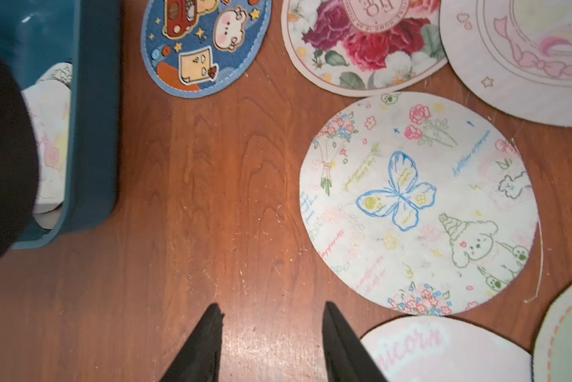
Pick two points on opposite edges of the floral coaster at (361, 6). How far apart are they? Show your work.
Physical size: about 14.6 cm
Opposite edges: (281, 27), (438, 27)
Apparent size = 438 - 281 = 157 px
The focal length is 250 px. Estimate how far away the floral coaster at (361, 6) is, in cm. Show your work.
Depth = focal length * physical size / apparent size = 250 * 14.6 / 157 = 23.2 cm
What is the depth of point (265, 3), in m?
0.273
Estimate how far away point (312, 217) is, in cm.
23.8
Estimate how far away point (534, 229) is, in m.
0.185
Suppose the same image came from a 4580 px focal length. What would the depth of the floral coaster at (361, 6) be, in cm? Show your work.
Depth = focal length * physical size / apparent size = 4580 * 14.6 / 157 = 425.9 cm
